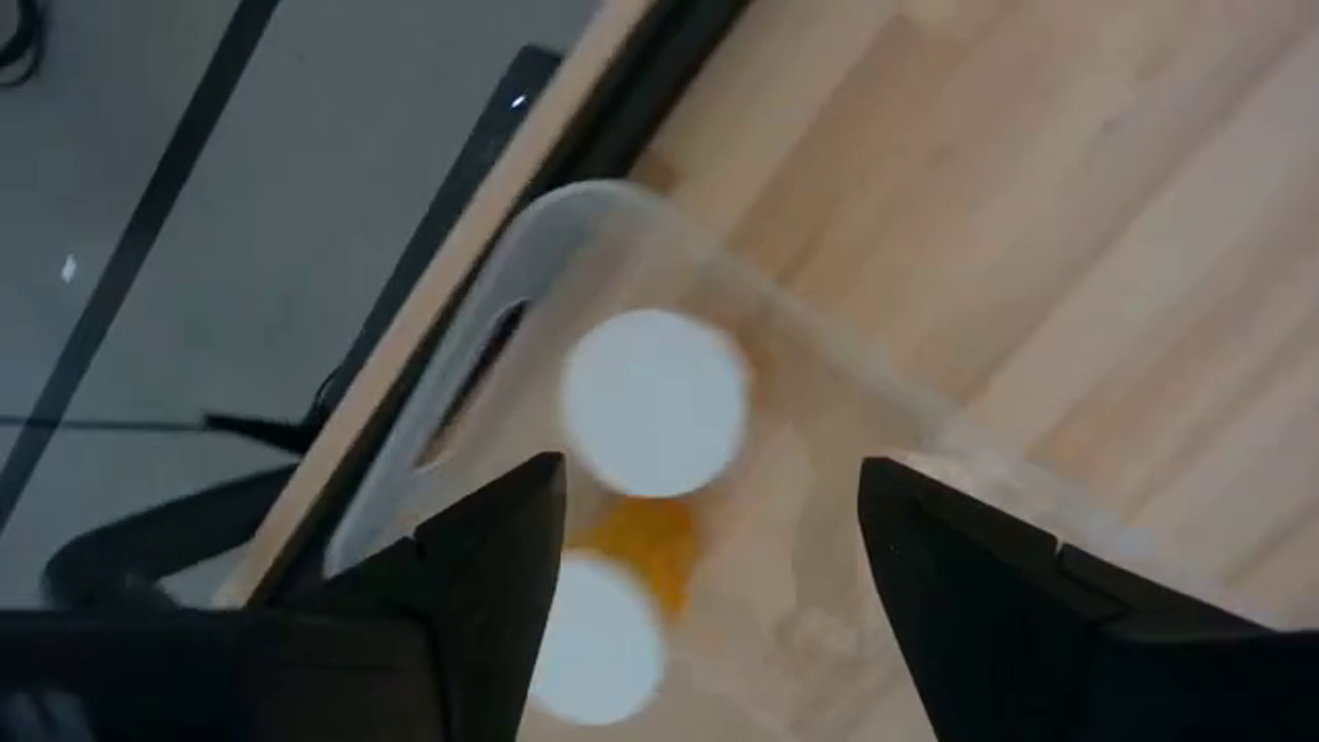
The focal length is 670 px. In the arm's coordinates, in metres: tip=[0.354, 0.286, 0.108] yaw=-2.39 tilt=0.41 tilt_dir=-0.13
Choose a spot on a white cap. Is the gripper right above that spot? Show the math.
White cap: pixel (658, 402)
Where the gripper would land: (789, 422)
Offset right in the picture ≈ -0.023 m
Offset up in the picture ≈ 0.012 m
Picture right, in the arm's axes = (cos(yaw), sin(yaw)) = (cos(-2.39), sin(-2.39)) = (-0.731, -0.683)
Picture up, in the arm's axes = (-sin(yaw), cos(yaw)) = (0.683, -0.731)
Move = offset right × picture right + offset up × picture up = -0.023 × (-0.731, -0.683) + 0.012 × (0.683, -0.731) = (0.025, 0.007) m
Target = tip + move = (0.354, 0.286) + (0.025, 0.007) = (0.379, 0.293) m
Length of the move = √(0.025² + 0.007²) = 0.026 m
Lined up (within 0.02 m)? 0.026 ≥ 0.02, so no
